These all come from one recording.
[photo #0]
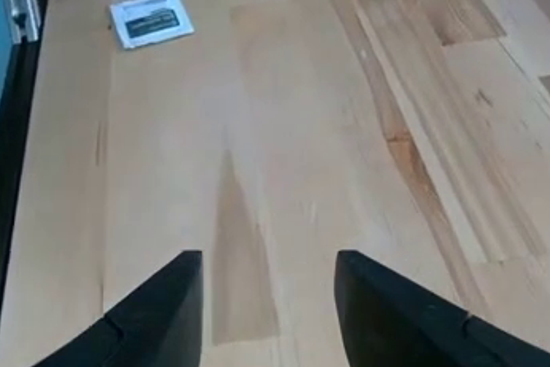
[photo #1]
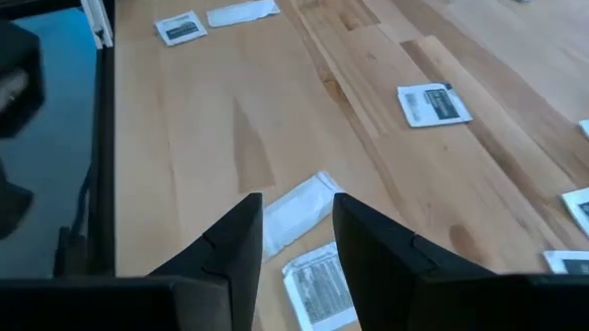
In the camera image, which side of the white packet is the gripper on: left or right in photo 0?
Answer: right
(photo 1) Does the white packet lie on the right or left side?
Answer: left
